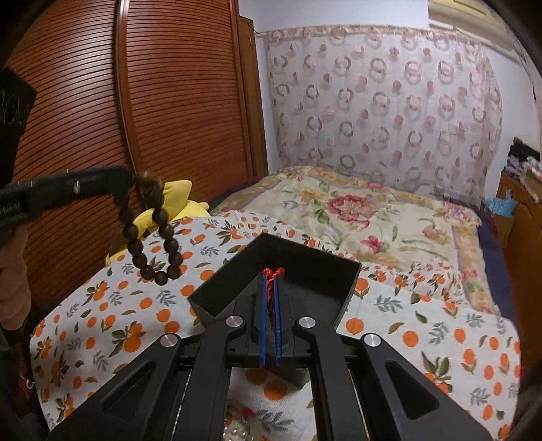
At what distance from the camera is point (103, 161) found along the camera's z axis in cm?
58.3

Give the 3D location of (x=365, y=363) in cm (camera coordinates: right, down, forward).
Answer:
(3.3, 4.7, 5.7)

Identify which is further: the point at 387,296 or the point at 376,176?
the point at 376,176

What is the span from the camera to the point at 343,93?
151.0 cm

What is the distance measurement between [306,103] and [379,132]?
2.441 ft

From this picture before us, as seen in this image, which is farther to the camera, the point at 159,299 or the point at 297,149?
the point at 297,149

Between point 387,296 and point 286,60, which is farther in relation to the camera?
point 286,60

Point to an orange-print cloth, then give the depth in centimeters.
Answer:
(423,325), 17.4 centimeters

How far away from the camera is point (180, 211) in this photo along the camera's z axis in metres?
0.607

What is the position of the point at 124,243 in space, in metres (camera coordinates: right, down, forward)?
(-0.410, 0.040, 0.487)

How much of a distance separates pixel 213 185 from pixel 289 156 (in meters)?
1.326

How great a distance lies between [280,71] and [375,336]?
2294 mm

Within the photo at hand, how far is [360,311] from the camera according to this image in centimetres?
21.2

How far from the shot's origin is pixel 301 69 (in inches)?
61.36

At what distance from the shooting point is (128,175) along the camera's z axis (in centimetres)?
11.1

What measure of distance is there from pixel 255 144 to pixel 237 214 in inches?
31.17

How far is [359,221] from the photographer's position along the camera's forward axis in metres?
0.866

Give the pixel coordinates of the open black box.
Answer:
(318, 271)

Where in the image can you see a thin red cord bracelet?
(270,272)

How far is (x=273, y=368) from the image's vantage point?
15.5cm
